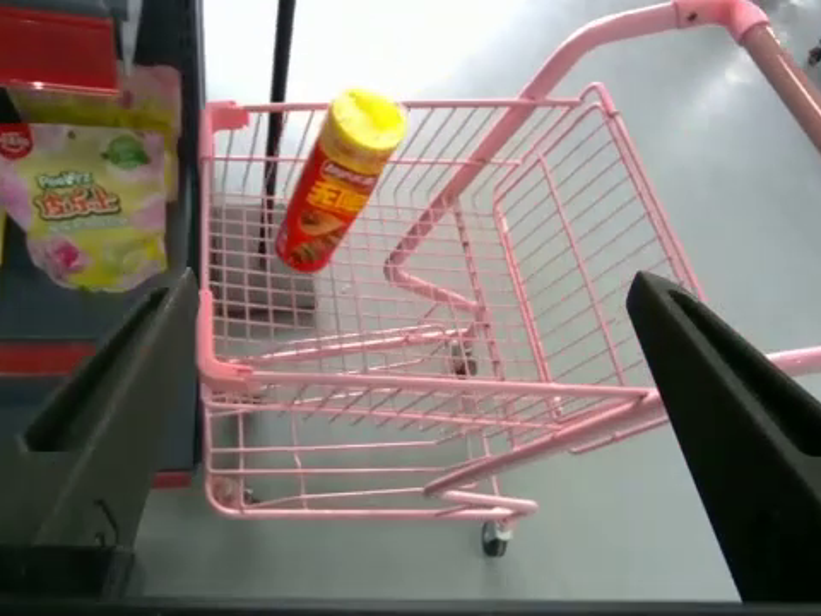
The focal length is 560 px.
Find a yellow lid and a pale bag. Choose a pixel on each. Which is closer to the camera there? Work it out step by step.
Yellow lid: pixel (366, 120), depth ≈ 47.7 cm
Pale bag: pixel (79, 195), depth ≈ 55.8 cm
Comparison: 47.7 < 55.8
Answer: yellow lid
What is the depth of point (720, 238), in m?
1.858
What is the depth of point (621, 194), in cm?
177.7
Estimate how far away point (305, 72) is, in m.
1.792
